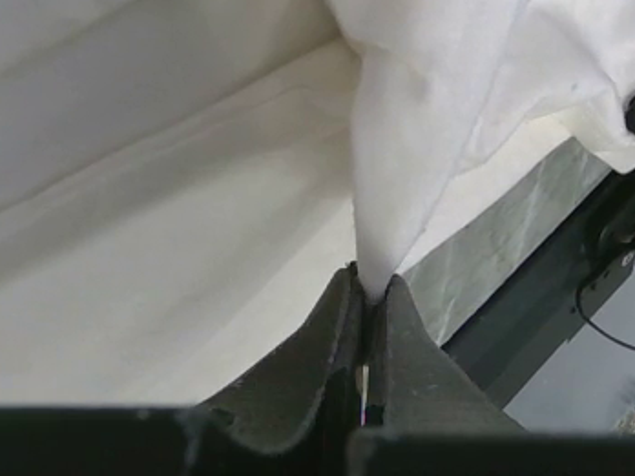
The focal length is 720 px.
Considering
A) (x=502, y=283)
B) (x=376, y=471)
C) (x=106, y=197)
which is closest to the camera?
(x=376, y=471)

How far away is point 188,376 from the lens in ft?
0.68

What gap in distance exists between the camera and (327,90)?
176 millimetres

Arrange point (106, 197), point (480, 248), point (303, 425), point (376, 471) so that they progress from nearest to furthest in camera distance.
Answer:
point (376, 471) → point (303, 425) → point (106, 197) → point (480, 248)

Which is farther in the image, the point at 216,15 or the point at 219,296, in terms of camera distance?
the point at 219,296

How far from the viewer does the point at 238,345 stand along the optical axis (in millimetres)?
213

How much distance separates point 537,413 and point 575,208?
20.5 cm

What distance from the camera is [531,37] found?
0.18 m

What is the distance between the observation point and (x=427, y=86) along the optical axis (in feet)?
0.45

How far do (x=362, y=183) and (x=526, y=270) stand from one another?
0.695 feet

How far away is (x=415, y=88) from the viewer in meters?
0.14

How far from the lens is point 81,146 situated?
142mm

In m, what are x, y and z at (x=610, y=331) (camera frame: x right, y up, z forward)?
(0.214, -0.068, 0.503)

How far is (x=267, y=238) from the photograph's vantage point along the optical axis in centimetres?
19.4

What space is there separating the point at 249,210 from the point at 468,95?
0.219 ft

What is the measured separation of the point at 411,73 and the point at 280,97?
41 mm

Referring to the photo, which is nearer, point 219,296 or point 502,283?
point 219,296

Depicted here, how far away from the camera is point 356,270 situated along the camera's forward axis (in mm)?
144

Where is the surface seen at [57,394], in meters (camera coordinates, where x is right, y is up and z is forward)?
(-0.060, -0.036, 0.176)

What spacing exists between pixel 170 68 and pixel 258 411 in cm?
8.6

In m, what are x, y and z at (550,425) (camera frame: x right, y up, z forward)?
(0.180, -0.145, 0.541)

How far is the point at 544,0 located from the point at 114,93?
0.11 metres

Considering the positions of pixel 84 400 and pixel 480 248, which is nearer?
pixel 84 400
